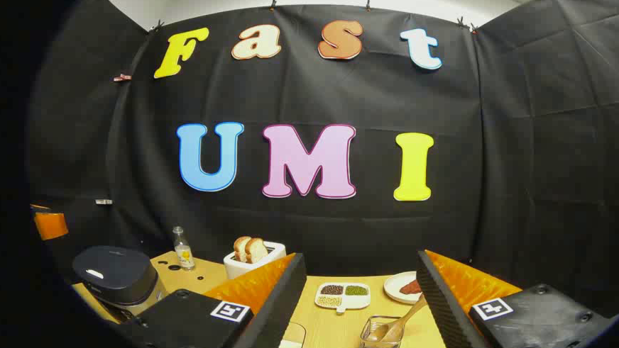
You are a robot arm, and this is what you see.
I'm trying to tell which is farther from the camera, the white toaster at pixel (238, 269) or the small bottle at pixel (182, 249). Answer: small bottle
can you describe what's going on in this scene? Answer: a gripper with black and orange fingers is pointed at a light wooden table set with kitchen things, including a white toaster with bread in it, a bottle and a divided dish of food. behind the table hangs a black cloth with big colorful letters spelling "fast umi".
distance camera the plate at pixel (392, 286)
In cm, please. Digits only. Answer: 61.4
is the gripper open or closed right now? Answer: it's open
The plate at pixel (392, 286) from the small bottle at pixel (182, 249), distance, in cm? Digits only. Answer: 74.3
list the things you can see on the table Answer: toaster with bread, bottle, black rounded appliance, divided dish, plate of food, wire basket, wooden utensil
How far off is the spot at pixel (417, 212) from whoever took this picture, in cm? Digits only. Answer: 87.2
